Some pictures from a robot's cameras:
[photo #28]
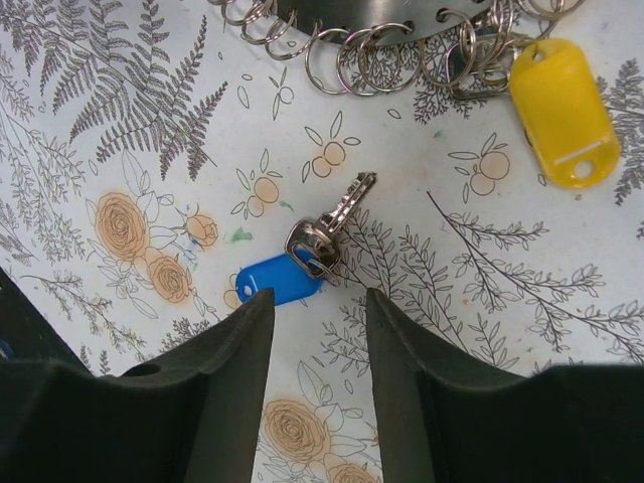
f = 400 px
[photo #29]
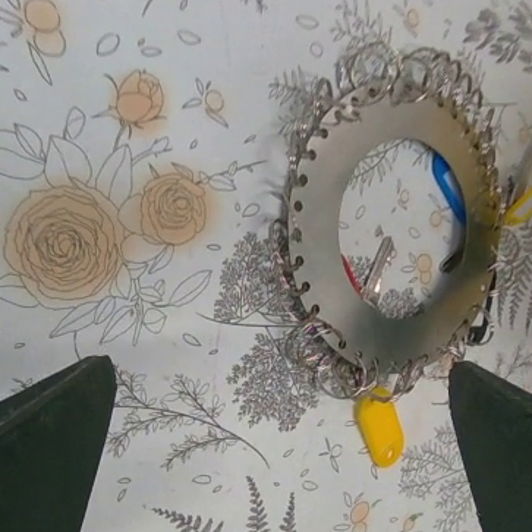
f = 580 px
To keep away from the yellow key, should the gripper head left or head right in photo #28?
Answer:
left
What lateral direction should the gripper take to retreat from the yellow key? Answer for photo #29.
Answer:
left
